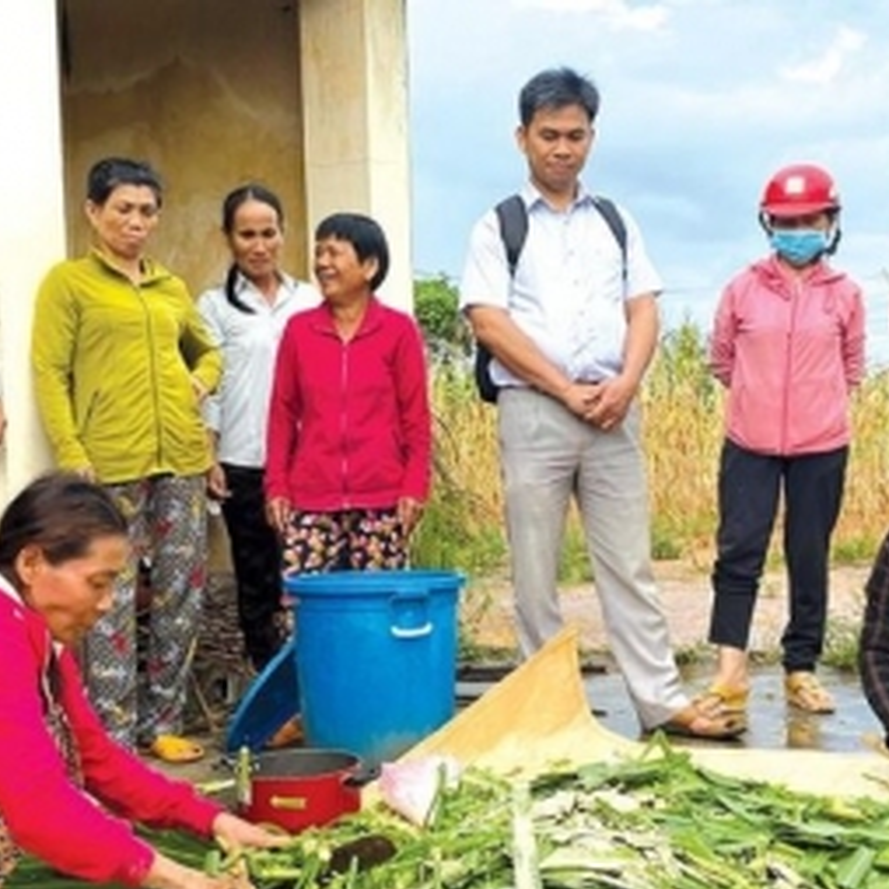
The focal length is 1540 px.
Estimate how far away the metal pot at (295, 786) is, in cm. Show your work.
Opposite edges: (240, 800), (361, 800)
Actual size: about 25.3 cm
Size in the image = 361 - 240 = 121 px
Depth = focal length * actual size / size in the image = 1540 * 25.3 / 121 = 322.0 cm
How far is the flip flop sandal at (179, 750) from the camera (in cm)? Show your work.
Opposite edges: (148, 747), (204, 751)
Actual size: about 16.0 cm
Size in the image = sqrt((204 - 148)^2 + (751 - 747)^2) = 56 px
Depth = focal length * actual size / size in the image = 1540 * 16.0 / 56 = 440.0 cm
